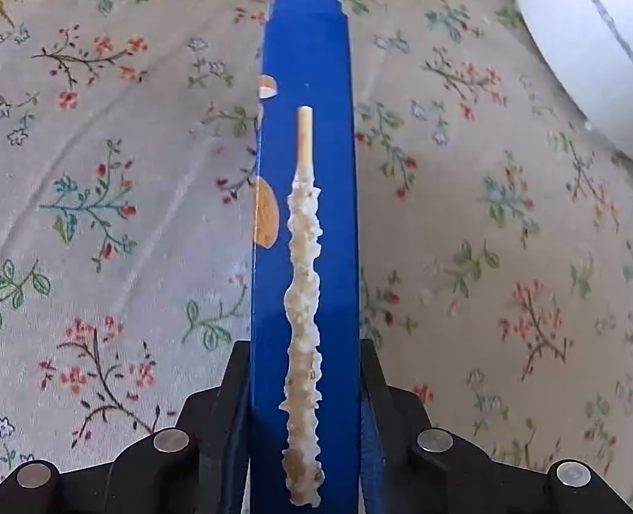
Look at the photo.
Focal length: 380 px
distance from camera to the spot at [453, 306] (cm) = 19.3
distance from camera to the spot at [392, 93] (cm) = 20.9
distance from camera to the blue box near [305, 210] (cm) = 9.4
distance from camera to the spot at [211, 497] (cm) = 6.7
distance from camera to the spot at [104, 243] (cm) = 15.5
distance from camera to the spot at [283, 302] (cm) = 9.4
